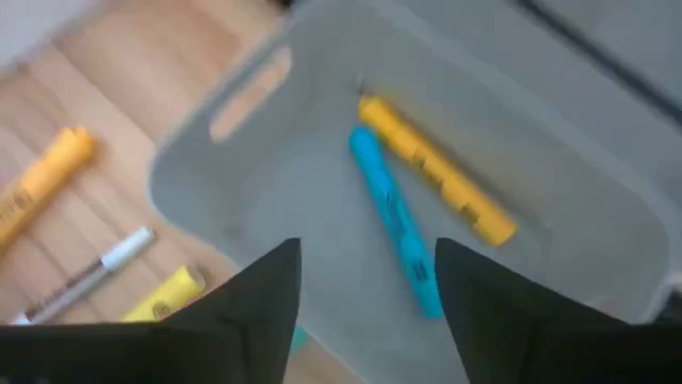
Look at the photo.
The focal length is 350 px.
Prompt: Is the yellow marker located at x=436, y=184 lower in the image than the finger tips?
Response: no

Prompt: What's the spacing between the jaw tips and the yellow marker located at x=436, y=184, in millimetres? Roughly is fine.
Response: 121

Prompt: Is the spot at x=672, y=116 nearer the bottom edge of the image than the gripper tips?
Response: no

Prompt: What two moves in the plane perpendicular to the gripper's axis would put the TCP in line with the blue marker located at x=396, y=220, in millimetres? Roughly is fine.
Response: 24 right and 32 down

